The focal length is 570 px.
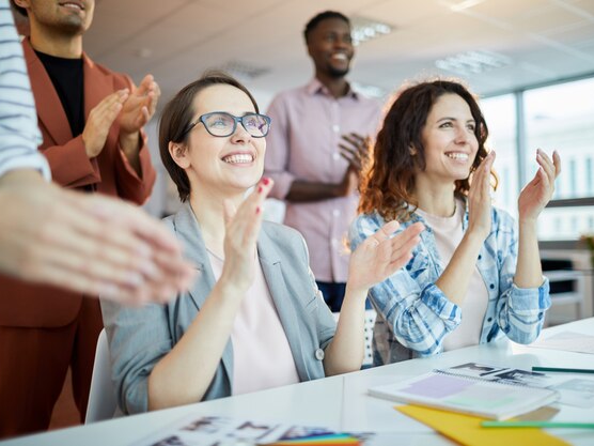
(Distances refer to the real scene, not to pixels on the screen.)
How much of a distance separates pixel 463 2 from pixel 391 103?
11.6 feet

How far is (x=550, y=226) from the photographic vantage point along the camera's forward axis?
25.4 feet

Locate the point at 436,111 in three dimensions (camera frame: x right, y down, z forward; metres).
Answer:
(0.48, -0.38, 1.95)

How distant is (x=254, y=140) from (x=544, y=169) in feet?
2.85

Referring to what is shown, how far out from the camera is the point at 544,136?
7922mm

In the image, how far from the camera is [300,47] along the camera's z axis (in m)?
6.24

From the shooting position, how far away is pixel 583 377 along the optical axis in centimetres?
119

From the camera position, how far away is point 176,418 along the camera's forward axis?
3.07 feet

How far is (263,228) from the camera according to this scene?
152 centimetres

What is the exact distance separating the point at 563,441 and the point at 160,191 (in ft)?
28.9

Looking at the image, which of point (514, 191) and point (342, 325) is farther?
point (514, 191)

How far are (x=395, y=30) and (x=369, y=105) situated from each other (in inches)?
126

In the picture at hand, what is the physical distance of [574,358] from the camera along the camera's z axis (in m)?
1.38

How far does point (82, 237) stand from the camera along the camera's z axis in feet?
1.70

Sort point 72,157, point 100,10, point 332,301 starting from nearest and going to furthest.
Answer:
point 72,157, point 332,301, point 100,10

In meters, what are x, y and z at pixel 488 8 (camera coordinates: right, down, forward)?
(1.75, -1.95, 5.16)

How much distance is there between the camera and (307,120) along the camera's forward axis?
282 cm

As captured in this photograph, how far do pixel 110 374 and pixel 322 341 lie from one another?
518mm

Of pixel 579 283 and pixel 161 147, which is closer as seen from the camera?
pixel 161 147

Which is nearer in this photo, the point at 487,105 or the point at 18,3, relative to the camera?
the point at 18,3

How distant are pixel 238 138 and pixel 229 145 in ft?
0.10

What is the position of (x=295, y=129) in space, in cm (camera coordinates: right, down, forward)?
(-1, -46, 279)

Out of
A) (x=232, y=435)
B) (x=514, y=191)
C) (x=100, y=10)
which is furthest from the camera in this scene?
(x=514, y=191)
